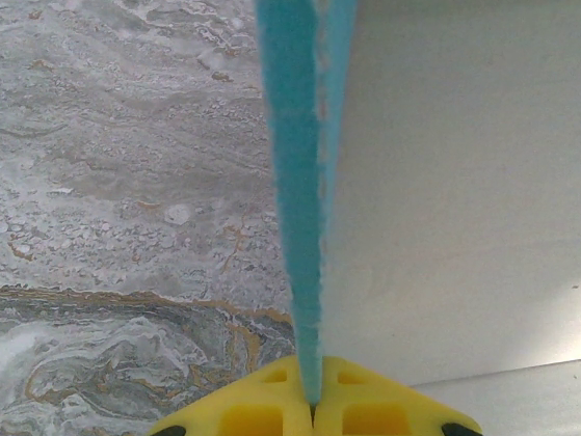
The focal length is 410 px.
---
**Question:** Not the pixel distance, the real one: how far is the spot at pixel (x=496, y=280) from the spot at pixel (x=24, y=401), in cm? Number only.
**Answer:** 15.5

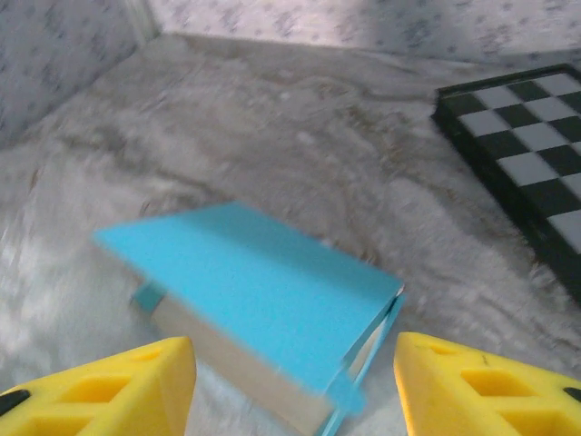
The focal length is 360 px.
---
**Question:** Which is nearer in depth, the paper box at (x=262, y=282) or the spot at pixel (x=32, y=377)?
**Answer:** paper box at (x=262, y=282)

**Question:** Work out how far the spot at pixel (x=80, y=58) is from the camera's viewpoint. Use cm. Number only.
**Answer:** 64.3

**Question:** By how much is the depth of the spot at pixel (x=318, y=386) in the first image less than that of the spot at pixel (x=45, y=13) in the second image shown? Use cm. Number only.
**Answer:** 50.7

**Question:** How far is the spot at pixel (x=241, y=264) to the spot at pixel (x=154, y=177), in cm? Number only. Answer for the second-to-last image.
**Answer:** 5.8

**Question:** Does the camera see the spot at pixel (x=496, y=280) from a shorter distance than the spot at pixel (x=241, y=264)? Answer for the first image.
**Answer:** Yes

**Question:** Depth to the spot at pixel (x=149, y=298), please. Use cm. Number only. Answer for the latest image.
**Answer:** 33.1

